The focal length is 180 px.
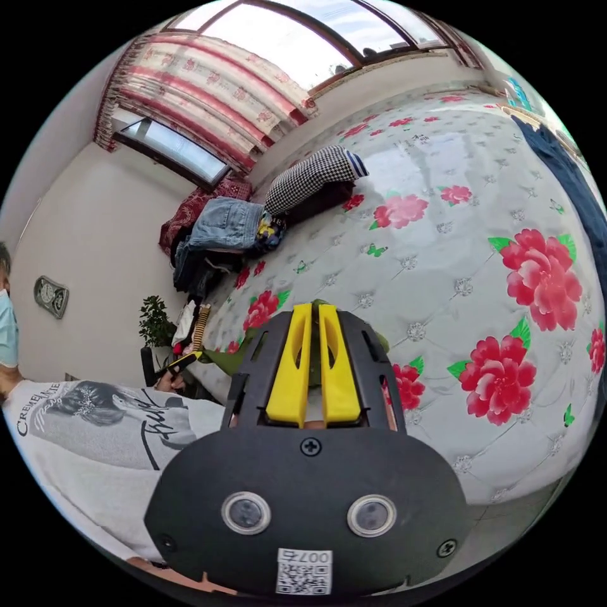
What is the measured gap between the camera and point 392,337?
32.1cm

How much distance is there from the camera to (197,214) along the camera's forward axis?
1432mm

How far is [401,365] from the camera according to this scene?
28.9 centimetres

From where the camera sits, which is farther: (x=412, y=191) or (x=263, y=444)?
(x=412, y=191)

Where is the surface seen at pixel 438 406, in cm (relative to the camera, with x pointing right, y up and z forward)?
(22.2, -15.9, 21.8)

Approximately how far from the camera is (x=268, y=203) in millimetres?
666

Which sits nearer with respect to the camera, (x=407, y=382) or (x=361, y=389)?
(x=361, y=389)

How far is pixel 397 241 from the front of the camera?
38.7cm

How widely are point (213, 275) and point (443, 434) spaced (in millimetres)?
1383

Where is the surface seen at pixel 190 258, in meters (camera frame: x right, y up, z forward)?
(-0.752, 0.335, 1.005)

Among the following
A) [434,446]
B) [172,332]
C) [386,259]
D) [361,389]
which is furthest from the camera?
[172,332]

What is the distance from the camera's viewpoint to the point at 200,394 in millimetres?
1573

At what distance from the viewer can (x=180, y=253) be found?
984mm

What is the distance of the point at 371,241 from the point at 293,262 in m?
0.30

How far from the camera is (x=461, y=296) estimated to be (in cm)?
25.2

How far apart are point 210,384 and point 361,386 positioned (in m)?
0.90

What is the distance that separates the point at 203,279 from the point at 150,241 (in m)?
1.17

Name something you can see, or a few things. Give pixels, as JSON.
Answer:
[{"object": "vest", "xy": [231, 360]}]
